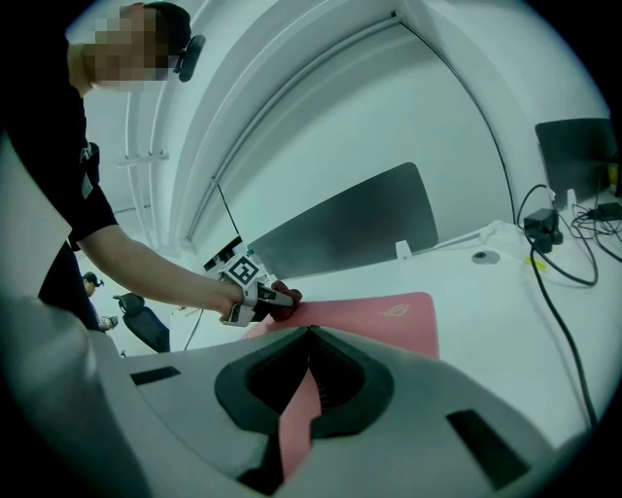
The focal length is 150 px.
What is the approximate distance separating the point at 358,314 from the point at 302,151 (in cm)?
80.1

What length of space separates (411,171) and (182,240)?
324.6 centimetres

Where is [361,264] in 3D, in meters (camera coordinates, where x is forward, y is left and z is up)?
(0.477, -0.167, -0.042)

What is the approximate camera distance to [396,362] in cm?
5.6

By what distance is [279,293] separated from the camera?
0.358 metres

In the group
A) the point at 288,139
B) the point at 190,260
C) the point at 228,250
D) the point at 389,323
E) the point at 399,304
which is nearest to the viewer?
the point at 389,323

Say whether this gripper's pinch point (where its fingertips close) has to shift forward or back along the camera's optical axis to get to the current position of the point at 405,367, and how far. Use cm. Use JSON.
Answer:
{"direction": "back", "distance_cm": 5.6}

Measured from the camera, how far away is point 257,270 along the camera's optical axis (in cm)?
33.0

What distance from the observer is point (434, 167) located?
0.439 metres

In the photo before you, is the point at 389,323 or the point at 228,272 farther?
the point at 228,272

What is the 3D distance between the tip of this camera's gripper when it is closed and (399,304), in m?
0.223

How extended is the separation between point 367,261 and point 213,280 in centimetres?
43.4

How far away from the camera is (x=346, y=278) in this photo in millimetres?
455

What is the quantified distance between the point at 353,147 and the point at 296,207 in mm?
448

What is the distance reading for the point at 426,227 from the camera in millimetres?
333

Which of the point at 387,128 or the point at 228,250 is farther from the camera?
the point at 228,250

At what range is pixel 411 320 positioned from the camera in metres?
0.196

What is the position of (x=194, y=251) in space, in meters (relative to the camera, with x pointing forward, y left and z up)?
(2.301, 2.138, 0.000)

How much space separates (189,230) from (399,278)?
2.848 metres

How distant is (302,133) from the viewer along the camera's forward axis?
660mm

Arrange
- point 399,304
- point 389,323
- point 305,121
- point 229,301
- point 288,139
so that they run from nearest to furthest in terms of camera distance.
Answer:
point 389,323 < point 399,304 < point 229,301 < point 305,121 < point 288,139

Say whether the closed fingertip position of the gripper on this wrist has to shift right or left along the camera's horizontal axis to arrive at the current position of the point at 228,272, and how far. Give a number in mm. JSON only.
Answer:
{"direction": "left", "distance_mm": 170}

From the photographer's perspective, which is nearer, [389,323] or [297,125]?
[389,323]

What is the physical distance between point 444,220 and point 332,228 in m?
0.492

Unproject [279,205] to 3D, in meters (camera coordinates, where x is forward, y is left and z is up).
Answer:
(0.919, 0.205, 0.297)

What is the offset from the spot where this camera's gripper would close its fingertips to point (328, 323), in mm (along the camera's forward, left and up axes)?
(185, -43, -99)

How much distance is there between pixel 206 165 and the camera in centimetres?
99.8
